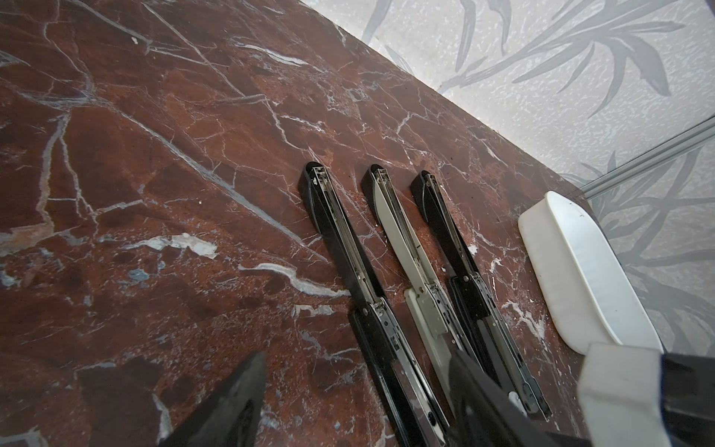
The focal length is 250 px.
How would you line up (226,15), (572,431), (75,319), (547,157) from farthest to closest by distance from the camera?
1. (547,157)
2. (226,15)
3. (572,431)
4. (75,319)

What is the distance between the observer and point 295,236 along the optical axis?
237 millimetres

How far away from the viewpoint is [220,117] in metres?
0.256

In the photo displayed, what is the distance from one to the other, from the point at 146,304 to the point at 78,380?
43 mm

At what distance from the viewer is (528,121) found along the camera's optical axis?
25.58 inches

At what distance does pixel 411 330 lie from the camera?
0.252m

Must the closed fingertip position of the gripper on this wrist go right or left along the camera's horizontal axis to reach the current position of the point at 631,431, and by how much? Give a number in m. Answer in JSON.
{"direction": "right", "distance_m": 0.088}

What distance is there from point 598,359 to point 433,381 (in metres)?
0.170

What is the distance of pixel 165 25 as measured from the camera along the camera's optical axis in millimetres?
277

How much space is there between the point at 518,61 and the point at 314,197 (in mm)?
583

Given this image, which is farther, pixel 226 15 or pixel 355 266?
pixel 226 15

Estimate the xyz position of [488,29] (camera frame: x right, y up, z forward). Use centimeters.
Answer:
(26.5, 36.2, 50.4)

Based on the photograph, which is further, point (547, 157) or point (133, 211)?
point (547, 157)

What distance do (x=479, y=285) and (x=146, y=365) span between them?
30.3 cm

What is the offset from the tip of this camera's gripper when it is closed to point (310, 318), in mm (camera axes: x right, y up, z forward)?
(-38, -24, 115)

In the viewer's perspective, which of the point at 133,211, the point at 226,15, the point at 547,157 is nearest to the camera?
the point at 133,211

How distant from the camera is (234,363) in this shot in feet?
0.563

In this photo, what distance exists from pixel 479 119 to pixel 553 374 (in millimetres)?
548

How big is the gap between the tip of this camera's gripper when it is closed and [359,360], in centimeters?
13.3

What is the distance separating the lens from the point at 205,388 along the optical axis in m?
0.159

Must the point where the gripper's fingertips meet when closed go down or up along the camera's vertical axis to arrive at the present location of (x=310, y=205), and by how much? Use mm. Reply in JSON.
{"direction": "up", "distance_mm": 67}

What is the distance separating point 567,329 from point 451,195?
9.24 inches

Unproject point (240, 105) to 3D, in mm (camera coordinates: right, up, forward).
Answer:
(-127, 120, 276)

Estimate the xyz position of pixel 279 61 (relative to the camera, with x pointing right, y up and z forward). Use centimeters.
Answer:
(-10.5, 20.6, 34.4)

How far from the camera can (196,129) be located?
0.237 m

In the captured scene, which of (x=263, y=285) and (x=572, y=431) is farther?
(x=572, y=431)

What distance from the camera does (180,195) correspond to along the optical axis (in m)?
0.204
